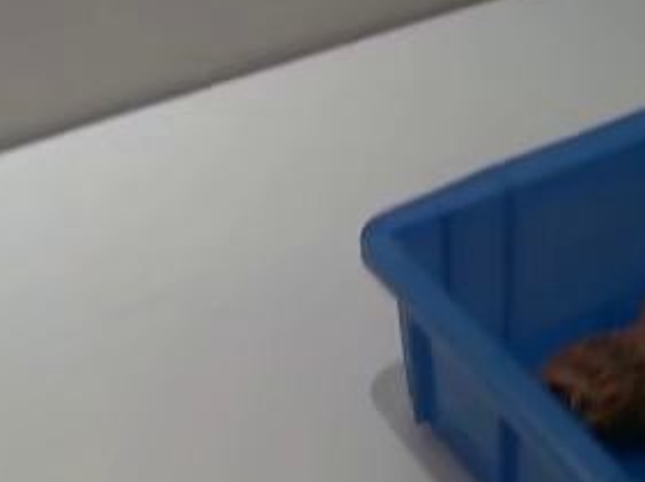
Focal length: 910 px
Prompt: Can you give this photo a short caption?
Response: A blue plastic bin with something brown inside sits on a white surface.

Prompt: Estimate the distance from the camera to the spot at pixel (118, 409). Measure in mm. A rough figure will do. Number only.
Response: 313

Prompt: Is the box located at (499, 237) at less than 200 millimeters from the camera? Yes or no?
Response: No

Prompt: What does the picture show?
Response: It shows part of a blue open-topped bin on a plain white surface, with a brown, rough-textured object partly visible inside it.

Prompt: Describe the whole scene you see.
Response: A blue plastic bin stands on a smooth white surface and is cut off by the right side of the view. Inside it is a brown, textured object that is only partly visible. The rest of the white surface in view is bare, with a greyish area beyond its far edge.

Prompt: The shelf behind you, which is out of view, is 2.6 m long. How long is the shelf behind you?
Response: The shelf behind me is 2.6 m long.

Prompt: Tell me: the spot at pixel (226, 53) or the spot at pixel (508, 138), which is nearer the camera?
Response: spot at pixel (508, 138)

